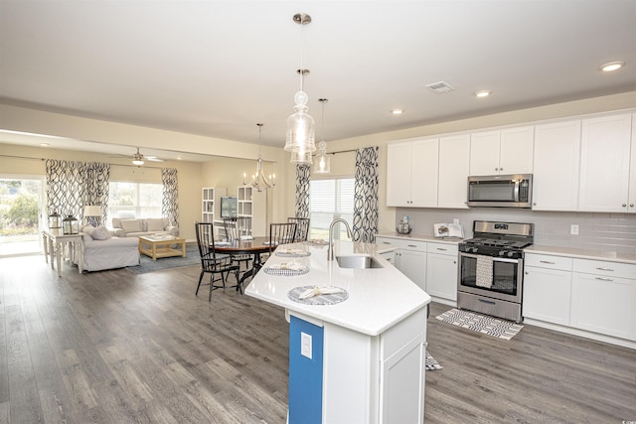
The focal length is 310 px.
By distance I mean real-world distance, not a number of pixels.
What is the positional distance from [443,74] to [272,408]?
313 cm

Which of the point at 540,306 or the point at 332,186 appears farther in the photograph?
the point at 332,186

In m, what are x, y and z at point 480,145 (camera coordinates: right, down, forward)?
(2.14, -0.88, 4.10)

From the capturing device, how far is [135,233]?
8273 mm

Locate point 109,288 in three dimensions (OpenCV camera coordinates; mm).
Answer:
(-3274, 1203, 4906)

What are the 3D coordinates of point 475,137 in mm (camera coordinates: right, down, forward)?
(2091, -989, 4141)

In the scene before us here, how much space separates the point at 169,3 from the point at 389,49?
1565 millimetres

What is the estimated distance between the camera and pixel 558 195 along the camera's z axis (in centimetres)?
357

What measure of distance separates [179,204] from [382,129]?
23.9 feet

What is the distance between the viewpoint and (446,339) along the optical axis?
3.21 metres

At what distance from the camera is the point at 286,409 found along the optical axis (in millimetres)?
2121

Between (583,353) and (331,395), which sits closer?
(331,395)

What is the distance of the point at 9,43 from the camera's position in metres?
2.41

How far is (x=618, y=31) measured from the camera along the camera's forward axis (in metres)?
2.16

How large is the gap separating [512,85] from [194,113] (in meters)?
3.86

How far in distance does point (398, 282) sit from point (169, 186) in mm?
9110

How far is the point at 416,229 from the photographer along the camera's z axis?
511cm

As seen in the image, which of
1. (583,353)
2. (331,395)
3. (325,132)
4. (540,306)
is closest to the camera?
(331,395)

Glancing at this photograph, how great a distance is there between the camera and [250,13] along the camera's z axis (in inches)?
79.0

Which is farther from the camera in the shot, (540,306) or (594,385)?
(540,306)

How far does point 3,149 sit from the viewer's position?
6.95 meters

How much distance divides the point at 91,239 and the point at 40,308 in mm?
2256

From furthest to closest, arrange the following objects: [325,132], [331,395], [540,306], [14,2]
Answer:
1. [325,132]
2. [540,306]
3. [14,2]
4. [331,395]
